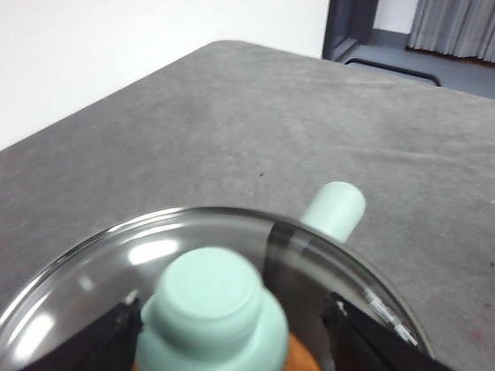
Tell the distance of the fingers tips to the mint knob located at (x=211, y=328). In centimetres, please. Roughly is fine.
2

